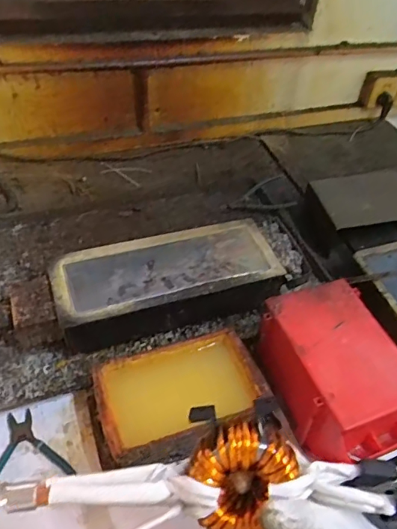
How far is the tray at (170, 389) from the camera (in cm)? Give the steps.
Edges: (99, 421), (264, 377)
Physical size ≈ 23.1 cm
Size in pixels = √((264 − 99)² + (421 − 377)²) = 171 px
Focal length ≈ 470 px
Distance from the camera = focal length × physical size / size in pixels = 470 × 23.1 / 171 = 63.5 cm
